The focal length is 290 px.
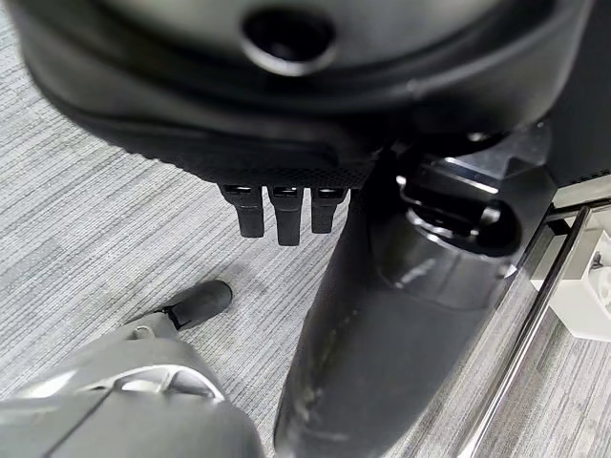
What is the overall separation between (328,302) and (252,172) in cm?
4.0

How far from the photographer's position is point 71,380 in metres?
0.10

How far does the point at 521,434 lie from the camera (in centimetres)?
79.4

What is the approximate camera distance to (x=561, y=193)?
0.80 meters

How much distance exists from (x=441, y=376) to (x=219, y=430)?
6.8cm

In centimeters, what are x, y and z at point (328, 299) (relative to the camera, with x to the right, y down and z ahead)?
(0.2, 1.5, 7.4)

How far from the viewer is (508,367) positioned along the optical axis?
0.62 meters

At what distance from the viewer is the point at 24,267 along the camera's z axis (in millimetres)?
484

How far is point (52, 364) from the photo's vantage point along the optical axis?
484mm

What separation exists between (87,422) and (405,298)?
3.95 inches

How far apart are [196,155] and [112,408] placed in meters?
0.08

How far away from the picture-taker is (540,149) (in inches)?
2.30

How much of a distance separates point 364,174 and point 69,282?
0.62m

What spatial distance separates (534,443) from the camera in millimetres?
805

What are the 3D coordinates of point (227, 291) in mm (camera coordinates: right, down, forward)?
(-185, 103, 579)

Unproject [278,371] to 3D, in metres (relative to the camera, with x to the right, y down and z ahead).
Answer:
(-0.089, 0.278, 0.613)

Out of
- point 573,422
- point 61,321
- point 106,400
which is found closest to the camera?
point 106,400

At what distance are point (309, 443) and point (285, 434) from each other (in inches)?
0.53

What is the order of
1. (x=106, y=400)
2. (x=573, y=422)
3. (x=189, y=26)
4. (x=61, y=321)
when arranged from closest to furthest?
(x=189, y=26), (x=106, y=400), (x=61, y=321), (x=573, y=422)

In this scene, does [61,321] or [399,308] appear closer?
[399,308]

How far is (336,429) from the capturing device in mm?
82

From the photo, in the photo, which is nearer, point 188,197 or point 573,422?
point 188,197

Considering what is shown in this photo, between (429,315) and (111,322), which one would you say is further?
(111,322)
